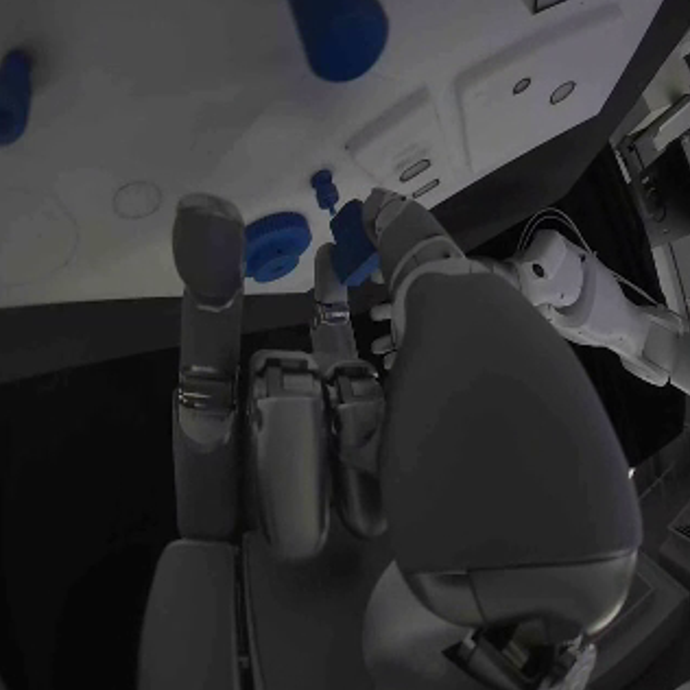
Is it the point at column 282, row 295 or the point at column 258, row 239 that's closer to the camera?
Of the point at column 282, row 295 and the point at column 258, row 239, the shallower in depth is the point at column 258, row 239.
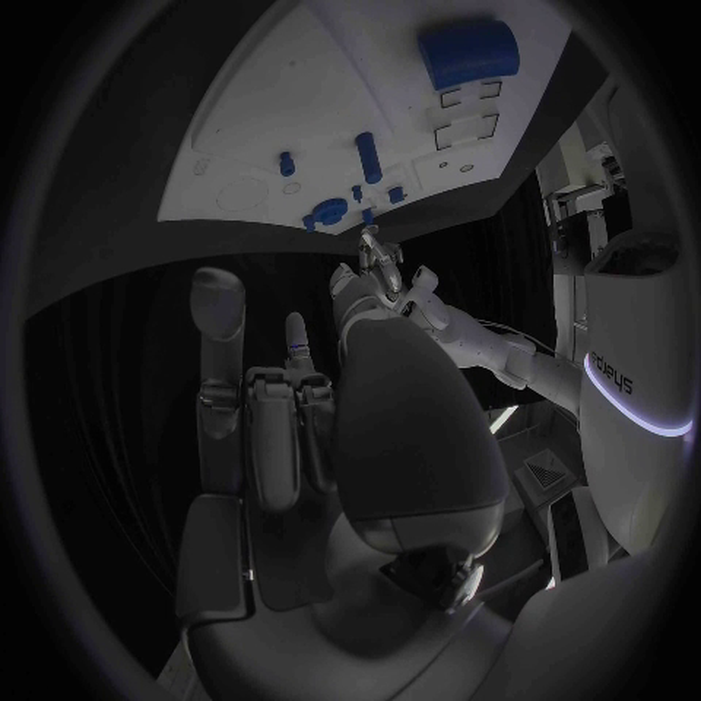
Is it the point at column 349, row 155 or the point at column 449, row 164 that's closer to the camera?
Of the point at column 349, row 155 and the point at column 449, row 164, the shallower in depth is the point at column 349, row 155.
